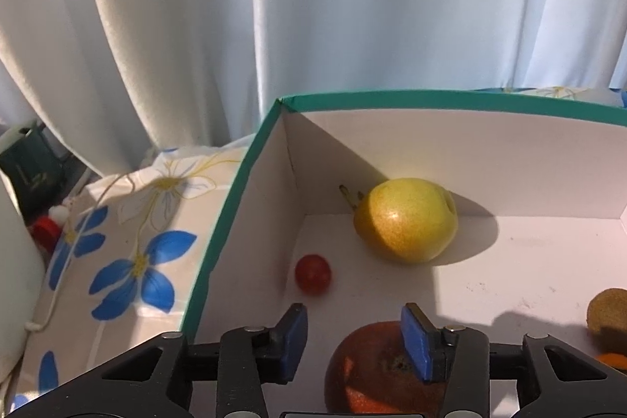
A tally swapped the sizes of the two items. Which item, the cherry tomato at (x=313, y=273) or the pear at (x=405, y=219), did it record as the small one?
Answer:
the pear
On a crowded shelf, which would be easier to squeeze into a gap, the cherry tomato at (x=313, y=273) or the pear?
Answer:
the cherry tomato
